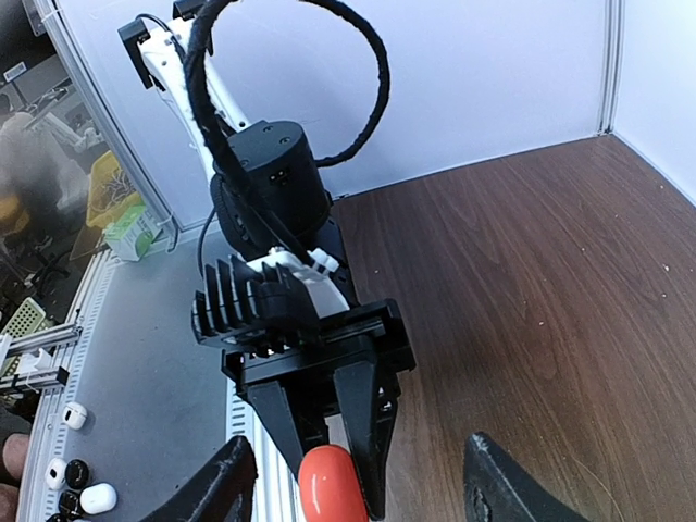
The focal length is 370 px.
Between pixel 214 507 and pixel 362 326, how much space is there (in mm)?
126

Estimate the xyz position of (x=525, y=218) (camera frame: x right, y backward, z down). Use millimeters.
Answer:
(276, -546, -65)

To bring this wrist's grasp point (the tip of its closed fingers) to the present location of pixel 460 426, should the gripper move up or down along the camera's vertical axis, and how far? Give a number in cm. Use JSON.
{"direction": "down", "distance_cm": 12.8}

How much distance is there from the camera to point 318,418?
20.0cm

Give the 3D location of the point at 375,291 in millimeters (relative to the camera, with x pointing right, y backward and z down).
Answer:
(32, -517, 47)

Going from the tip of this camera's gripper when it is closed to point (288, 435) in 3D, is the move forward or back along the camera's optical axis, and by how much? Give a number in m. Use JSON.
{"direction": "forward", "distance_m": 0.063}

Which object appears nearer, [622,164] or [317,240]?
[317,240]

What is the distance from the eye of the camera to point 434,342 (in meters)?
0.442

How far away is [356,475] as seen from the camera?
0.445 ft

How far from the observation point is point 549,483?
11.43 inches

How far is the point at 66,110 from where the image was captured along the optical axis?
867 millimetres

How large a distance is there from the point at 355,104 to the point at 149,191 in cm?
43.7

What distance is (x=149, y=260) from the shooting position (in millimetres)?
702

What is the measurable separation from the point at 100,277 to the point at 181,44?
662 mm

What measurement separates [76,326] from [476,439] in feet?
2.599

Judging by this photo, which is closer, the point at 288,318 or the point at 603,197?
the point at 288,318

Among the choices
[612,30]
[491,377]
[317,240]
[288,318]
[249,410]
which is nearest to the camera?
[288,318]

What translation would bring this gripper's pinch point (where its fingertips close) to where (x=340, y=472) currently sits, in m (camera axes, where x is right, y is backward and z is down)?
(-0.006, -0.035, 0.029)

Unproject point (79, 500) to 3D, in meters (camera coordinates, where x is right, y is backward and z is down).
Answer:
(-0.389, -0.343, 0.344)

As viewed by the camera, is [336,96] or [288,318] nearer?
[288,318]

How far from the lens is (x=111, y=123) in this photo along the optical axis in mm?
542

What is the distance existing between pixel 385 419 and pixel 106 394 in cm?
53.9

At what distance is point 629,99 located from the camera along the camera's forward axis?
58.6 cm

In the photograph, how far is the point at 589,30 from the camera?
0.545 meters

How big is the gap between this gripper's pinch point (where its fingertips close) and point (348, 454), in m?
0.054

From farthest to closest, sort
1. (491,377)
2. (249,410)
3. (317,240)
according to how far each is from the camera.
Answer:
(249,410) → (491,377) → (317,240)

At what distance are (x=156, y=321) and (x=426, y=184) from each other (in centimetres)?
54.4
